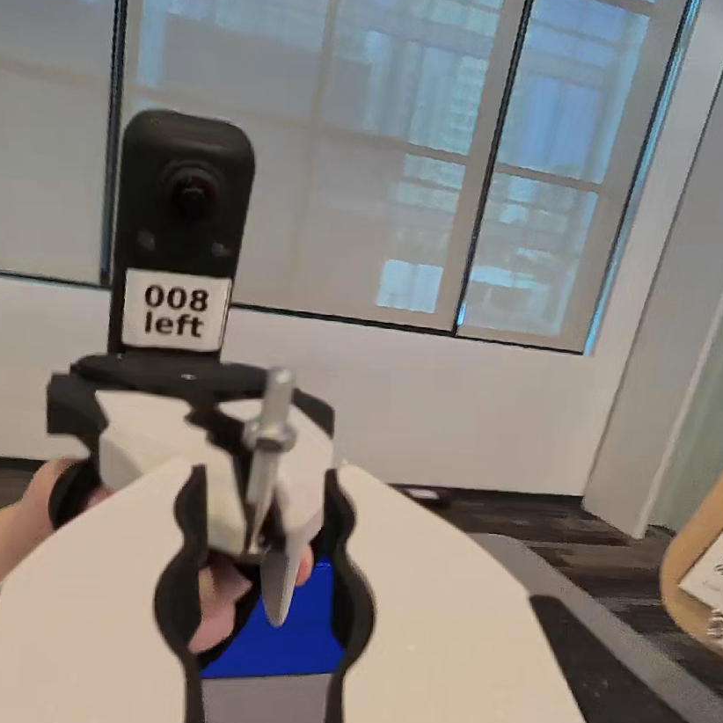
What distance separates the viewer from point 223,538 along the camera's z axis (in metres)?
0.145

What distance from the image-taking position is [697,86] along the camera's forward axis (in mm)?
3539

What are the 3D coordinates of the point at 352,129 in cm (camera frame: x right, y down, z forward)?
(-7.5, -86.3, 310.5)

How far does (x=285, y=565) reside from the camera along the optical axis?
0.186 metres

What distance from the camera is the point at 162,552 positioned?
0.307 ft

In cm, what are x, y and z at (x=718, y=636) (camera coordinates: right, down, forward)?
(19.7, 15.7, 40.1)

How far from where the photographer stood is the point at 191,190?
10.06 inches

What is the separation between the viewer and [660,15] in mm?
3500

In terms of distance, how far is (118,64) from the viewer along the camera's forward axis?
2728 millimetres

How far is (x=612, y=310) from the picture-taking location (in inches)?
142.65

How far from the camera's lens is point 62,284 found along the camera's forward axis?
2685 mm
